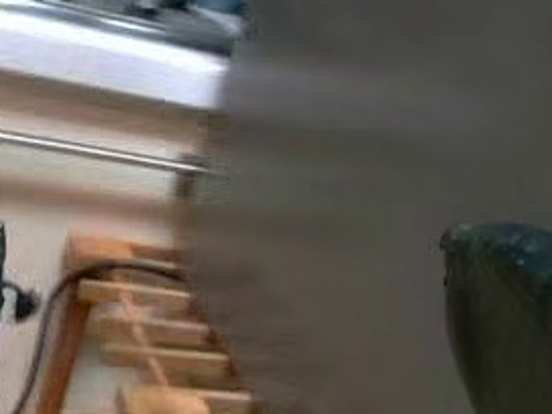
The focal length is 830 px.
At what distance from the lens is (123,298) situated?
1.977 feet

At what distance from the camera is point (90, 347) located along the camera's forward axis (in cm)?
69.8

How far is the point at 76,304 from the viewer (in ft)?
2.149

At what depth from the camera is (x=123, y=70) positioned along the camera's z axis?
61.5 cm

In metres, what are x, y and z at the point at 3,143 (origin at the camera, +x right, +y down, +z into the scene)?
(-0.210, -0.049, 0.612)

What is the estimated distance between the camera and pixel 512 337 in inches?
3.51

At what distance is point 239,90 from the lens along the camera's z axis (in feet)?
1.980

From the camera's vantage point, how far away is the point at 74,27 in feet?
2.030

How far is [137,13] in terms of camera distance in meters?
0.681

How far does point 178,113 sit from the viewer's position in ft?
2.148
